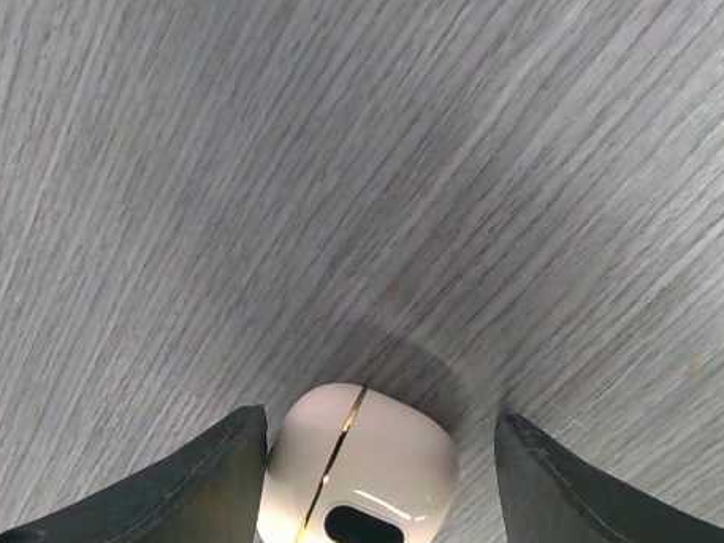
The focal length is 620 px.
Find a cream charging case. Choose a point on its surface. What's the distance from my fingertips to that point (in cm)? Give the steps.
Where the fingertips would meet: at (377, 427), depth ≈ 14.9 cm
Cream charging case: at (360, 483), depth ≈ 13.7 cm
Forward = object depth - fingertip depth = 13.7 - 14.9 = -1.2 cm
Right of the fingertips ≈ -0.4 cm
Down from the fingertips ≈ 1.1 cm
Total distance = √(forward² + right² + down²) = √((-1.2)² + (-0.4)² + 1.1²) = 1.7 cm
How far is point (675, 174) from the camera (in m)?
0.120
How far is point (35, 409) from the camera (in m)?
0.182
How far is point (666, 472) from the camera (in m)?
0.147
